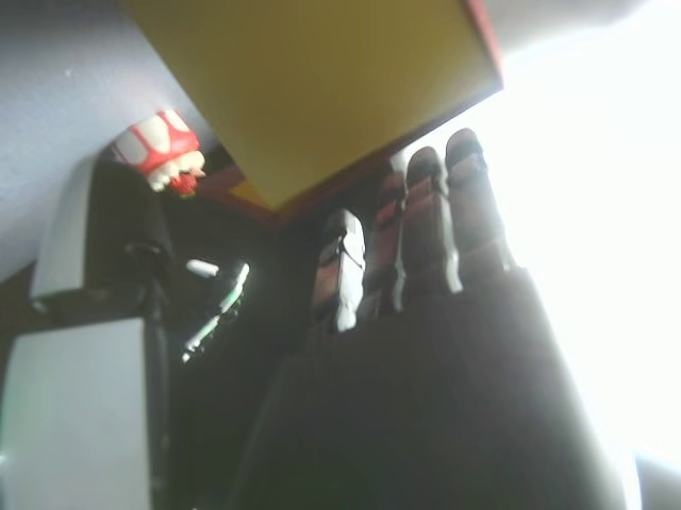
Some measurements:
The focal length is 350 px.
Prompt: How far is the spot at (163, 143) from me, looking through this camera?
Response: 0.295 m

